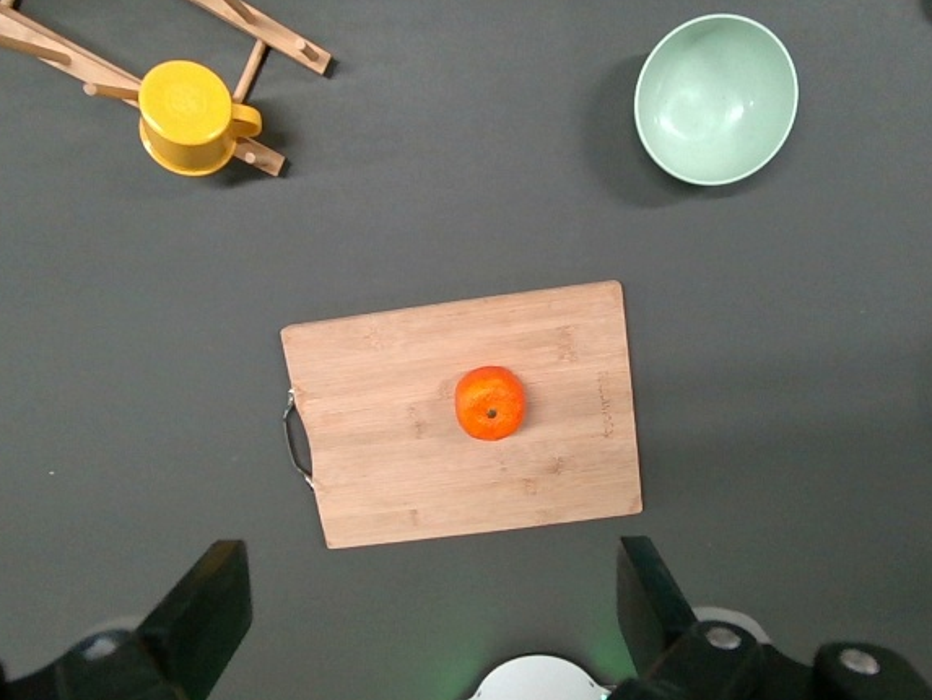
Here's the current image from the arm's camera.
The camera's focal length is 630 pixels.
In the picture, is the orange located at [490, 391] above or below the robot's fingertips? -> In the picture, the orange located at [490, 391] is above the robot's fingertips.
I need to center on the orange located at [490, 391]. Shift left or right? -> Relative to the gripper, the orange located at [490, 391] is on the right.
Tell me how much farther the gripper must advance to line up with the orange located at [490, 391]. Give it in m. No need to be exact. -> The remaining forward travel before the fingers are even with the orange located at [490, 391] is 0.40 meters.
